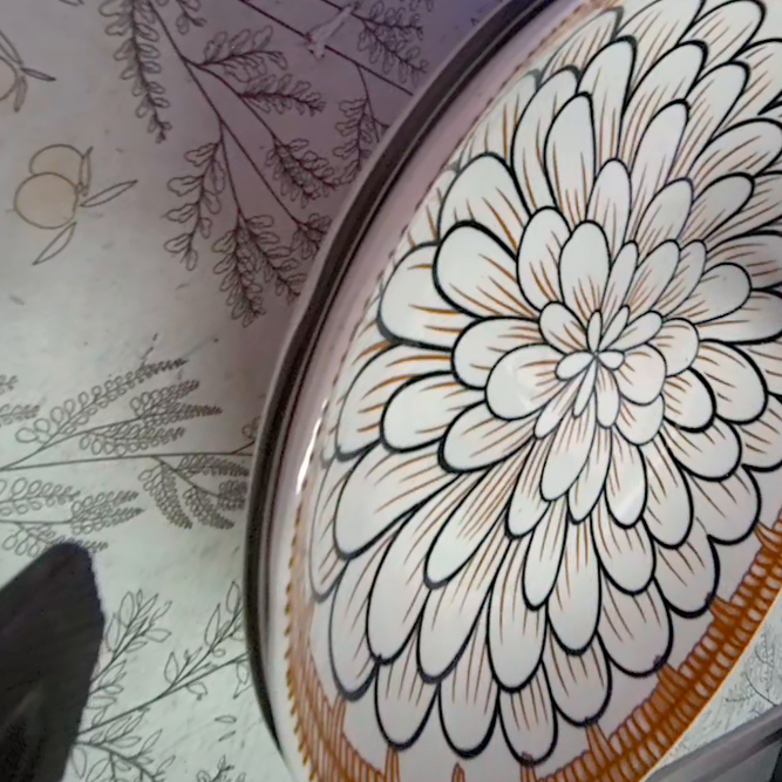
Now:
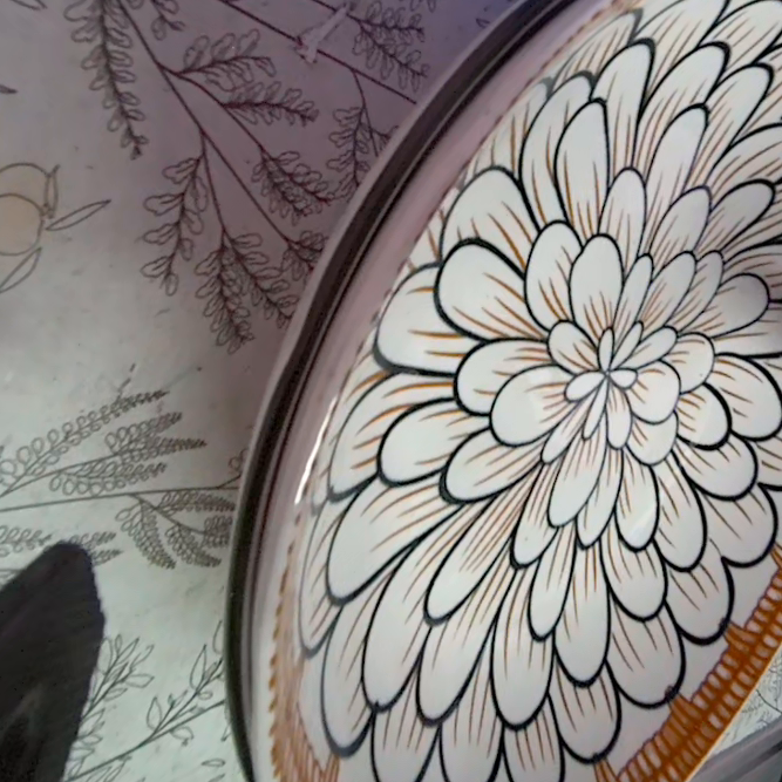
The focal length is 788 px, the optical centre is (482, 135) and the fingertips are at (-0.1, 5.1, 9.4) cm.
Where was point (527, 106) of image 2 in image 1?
[516, 96]
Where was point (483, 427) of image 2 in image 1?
[479, 400]
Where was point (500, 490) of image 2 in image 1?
[495, 462]
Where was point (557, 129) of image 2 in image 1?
[546, 120]
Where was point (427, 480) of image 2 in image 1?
[426, 448]
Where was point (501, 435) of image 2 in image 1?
[495, 409]
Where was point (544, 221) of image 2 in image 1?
[534, 206]
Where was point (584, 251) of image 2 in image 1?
[572, 236]
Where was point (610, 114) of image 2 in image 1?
[596, 107]
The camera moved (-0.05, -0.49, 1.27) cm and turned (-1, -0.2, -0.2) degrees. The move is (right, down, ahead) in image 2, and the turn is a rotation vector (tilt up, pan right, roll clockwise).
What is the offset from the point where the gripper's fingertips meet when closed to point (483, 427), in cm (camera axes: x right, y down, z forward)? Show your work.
Match in image 1: (479, 400)
Lens distortion: small
With the camera's turn undone = (479, 400) rotated by (1, 0.2, 0.2) degrees = (481, 385)
Disparity in y = 385 - 427 = -42 px
Pixels from centre = 385 - 135 = 250 px
Depth = (focal length · move down - pixels from centre · move ahead) / disparity = (788 · (-0.49) - 250 · 1.27) / (-42) = (-386.12 - 317.5) / (-42) = -703.62 / (-42) = 16.8 cm
Right of the camera ≈ 0.0 cm
Down from the camera ≈ 5.8 cm
Offset = (right, down, depth) - fingertips = (0.0, 5.8, 16.8) - (-0.1, 5.1, 9.4) = (0.1, 0.7, 7.4) cm
Between the fingers? no
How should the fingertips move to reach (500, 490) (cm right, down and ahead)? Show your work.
Match in image 1: (495, 462)
Lens distortion: small
With the camera's turn undone = (495, 462) rotated by (1, 0.2, 0.2) degrees = (497, 446)
Disparity in y = 446 - 490 = -44 px
Pixels from centre = 446 - 135 = 311 px
Depth = (focal length · move down - pixels from centre · move ahead) / disparity = (788 · (-0.49) - 311 · 1.27) / (-44) = (-386.12 - 394.97) / (-44) = -781.09 / (-44) = 17.8 cm
Right of the camera ≈ 0.4 cm
Down from the camera ≈ 7.5 cm
Offset = (right, down, depth) - fingertips = (0.4, 7.5, 17.8) - (-0.1, 5.1, 9.4) = (0.5, 2.4, 8.4) cm
Between the fingers? no
